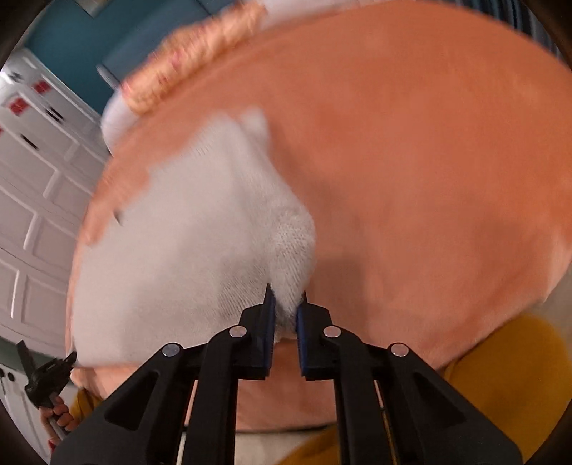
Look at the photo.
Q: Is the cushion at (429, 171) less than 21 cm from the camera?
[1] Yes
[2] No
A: 1
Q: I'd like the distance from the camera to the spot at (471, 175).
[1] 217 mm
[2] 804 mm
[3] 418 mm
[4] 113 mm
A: 4
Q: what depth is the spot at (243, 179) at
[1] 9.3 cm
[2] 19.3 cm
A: 2
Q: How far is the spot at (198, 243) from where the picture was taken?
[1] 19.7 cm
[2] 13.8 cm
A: 1
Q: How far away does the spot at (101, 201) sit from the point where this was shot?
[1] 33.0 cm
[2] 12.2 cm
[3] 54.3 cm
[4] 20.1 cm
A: 3
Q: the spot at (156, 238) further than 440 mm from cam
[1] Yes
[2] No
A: 2
